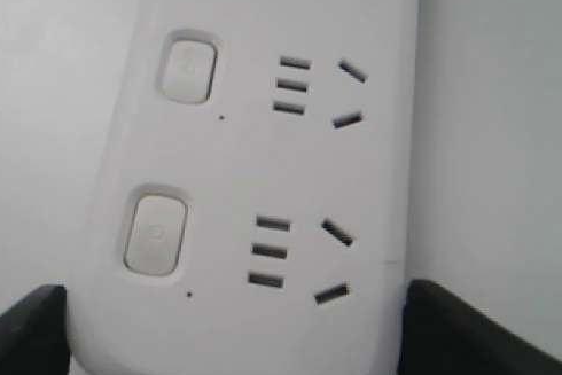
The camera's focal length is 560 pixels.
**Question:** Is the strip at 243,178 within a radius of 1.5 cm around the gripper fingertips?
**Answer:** no

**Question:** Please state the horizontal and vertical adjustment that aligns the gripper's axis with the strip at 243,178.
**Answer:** right 0.1 cm / up 3.3 cm

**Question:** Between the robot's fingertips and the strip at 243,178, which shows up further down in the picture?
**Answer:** the robot's fingertips

